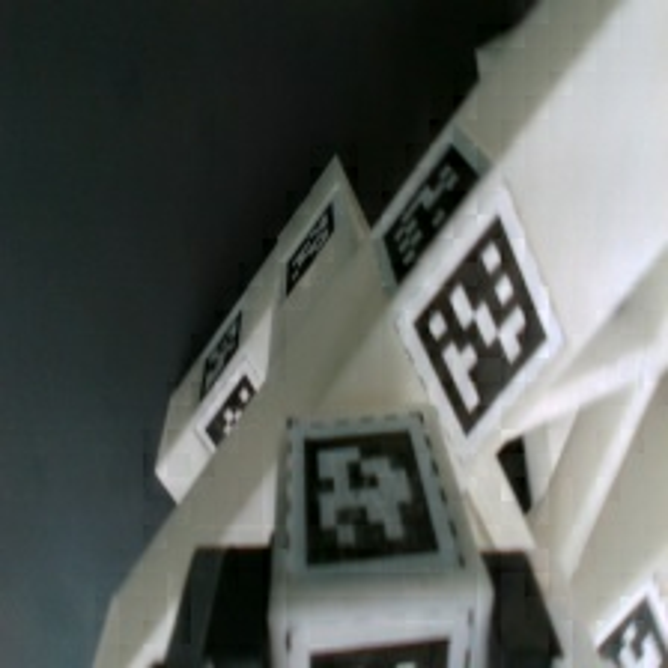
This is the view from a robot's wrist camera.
pixel (67, 222)/pixel (568, 243) farther from lens = pixel (67, 222)
estimated depth of pixel (87, 243) (metres) = 0.19
pixel (398, 37) observed depth (metres) = 0.18
pixel (562, 547) depth (from camera) (metres) = 0.12
line length pixel (562, 547) to pixel (87, 243) (metres) = 0.18
pixel (335, 281) distance from lens (metres) = 0.12
